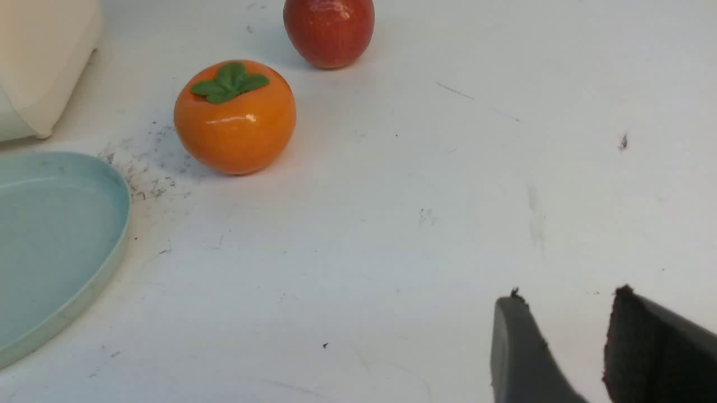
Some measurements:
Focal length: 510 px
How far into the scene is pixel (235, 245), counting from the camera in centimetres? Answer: 31.2 centimeters
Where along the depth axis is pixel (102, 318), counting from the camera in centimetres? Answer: 28.0 centimeters
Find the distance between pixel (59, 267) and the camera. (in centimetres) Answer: 30.6 centimeters
